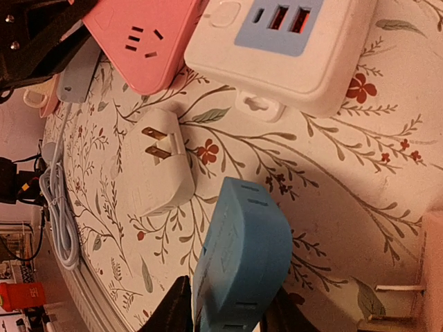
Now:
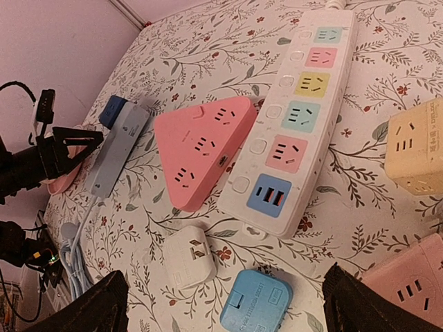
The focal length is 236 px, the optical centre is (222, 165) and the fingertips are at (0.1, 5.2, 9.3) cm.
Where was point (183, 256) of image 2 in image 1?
[143, 160]
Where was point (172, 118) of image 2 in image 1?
out of view
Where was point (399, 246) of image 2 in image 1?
out of view
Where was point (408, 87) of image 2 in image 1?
out of view
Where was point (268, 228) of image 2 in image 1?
[284, 83]
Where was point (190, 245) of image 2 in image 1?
[152, 141]
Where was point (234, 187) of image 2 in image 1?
[213, 22]
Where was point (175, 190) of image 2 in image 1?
[131, 65]
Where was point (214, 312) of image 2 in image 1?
[193, 257]
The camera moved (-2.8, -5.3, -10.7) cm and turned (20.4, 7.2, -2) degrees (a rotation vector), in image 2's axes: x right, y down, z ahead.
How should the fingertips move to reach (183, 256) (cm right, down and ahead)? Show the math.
In image 1: (143, 160)
Lens distortion: small
Without the rotation = (143, 160) rotated by (-20.4, -7.2, 2) degrees = (101, 246)
Disparity in x = 101 - 183 = -82 px
Pixels from centre = 101 - 222 = -121 px
Depth = (focal length · move right - pixels from centre · move ahead) / disparity = (236 · (-2.8) - (-121) · (-10.7)) / (-82) = (-660.8 - 1294.7) / (-82) = -1955.5 / (-82) = 23.8 cm
Right of the camera ≈ -4.3 cm
Down from the camera ≈ 9.8 cm
Offset = (right, down, depth) - fingertips = (-4.3, 9.8, 23.8) - (0.1, 5.2, 9.3) = (-4.4, 4.6, 14.5) cm
Is that point where the fingertips would close? no
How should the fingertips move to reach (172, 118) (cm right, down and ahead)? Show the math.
In image 1: out of view, so can't triangulate
Estimated depth ≈ 29.6 cm
Right of the camera ≈ -6.5 cm
Down from the camera ≈ -6.0 cm
Offset = (right, down, depth) - fingertips = (-6.5, -6.0, 29.6) - (0.1, 5.2, 9.3) = (-6.6, -11.2, 20.3) cm
Is that point where the fingertips would close? no
